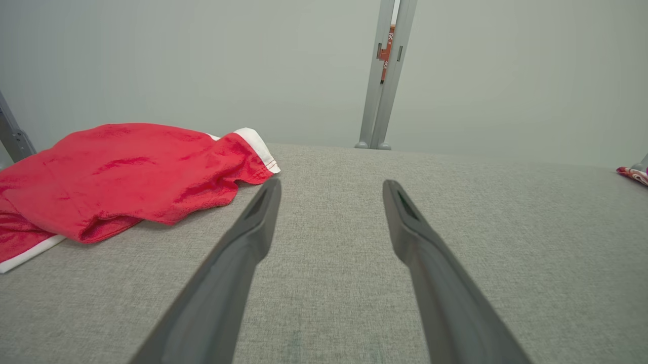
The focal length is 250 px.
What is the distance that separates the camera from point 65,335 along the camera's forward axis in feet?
0.478

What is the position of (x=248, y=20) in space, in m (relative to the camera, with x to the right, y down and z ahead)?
(-0.172, -0.354, 0.554)

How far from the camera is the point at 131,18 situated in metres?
0.536

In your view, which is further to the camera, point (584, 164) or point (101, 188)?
point (584, 164)

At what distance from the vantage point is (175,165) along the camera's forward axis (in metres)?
0.287

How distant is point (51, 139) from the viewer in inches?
26.57

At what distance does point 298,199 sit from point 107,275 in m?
0.172

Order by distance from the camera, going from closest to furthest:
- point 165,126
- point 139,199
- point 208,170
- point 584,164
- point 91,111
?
1. point 139,199
2. point 208,170
3. point 165,126
4. point 91,111
5. point 584,164

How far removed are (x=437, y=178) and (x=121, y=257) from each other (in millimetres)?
350

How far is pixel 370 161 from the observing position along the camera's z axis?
36.3 cm

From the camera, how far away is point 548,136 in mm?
744

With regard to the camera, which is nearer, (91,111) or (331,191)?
(331,191)

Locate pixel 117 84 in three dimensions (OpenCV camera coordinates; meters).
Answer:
(-0.529, -0.234, 0.610)

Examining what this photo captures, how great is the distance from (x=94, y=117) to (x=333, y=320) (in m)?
0.840

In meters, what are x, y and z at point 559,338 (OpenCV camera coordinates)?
(0.165, 0.116, 0.163)

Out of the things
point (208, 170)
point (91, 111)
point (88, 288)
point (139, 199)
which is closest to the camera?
point (88, 288)

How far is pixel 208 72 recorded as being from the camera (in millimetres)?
608

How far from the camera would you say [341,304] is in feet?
0.576

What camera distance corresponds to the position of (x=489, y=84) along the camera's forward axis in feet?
2.134

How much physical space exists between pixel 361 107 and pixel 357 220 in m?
0.492

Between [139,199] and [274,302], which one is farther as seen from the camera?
[139,199]

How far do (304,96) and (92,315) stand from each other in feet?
1.936

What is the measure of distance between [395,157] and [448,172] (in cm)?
7.8
